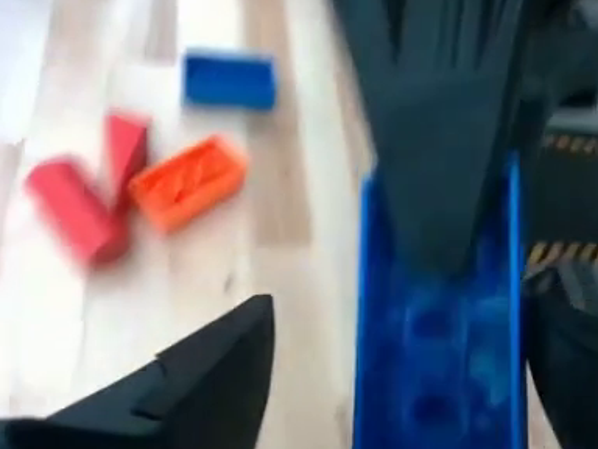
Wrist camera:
Compare the depth of point (x=39, y=13) and the blue brick at (x=439, y=368); which is closer to the camera?
=> the blue brick at (x=439, y=368)
What distance separates point (x=49, y=292) from the camera?
=> It's about 284 millimeters away.
Now find how far point (x=39, y=13) is from the blue brick at (x=439, y=368).
=> Just about 410 millimeters.
How far does the camera sit from point (x=259, y=56)?
=> Point (x=259, y=56) sits about 419 millimeters away.
What's the z-distance of point (x=320, y=11) from the camera?
=> Close to 474 millimeters.
What is the distance between point (x=320, y=11) and point (x=259, y=56), measured point to point?
=> I'd say 98 millimeters.
